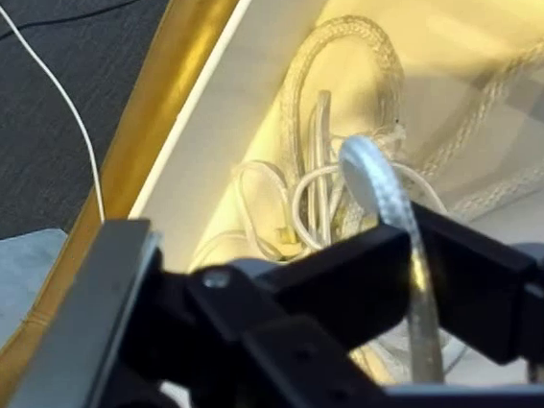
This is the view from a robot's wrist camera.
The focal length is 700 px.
The spot at pixel [148, 42] appears at a camera distance of 132.0 centimeters.
The camera is separated from the spot at pixel [434, 67] by 52.4 centimeters.
In this photo, of the spot at pixel [161, 214] and the spot at pixel [437, 18], the more distant one is the spot at pixel [437, 18].
Of the spot at pixel [73, 99] and the spot at pixel [169, 163], the lower depth value goes to the spot at pixel [169, 163].
Seen from the camera, the spot at pixel [179, 183] lies at a depth of 45.3 centimeters.
The actual distance between the spot at pixel [437, 18] and the spot at pixel [434, 67] is close to 3.7 centimeters.
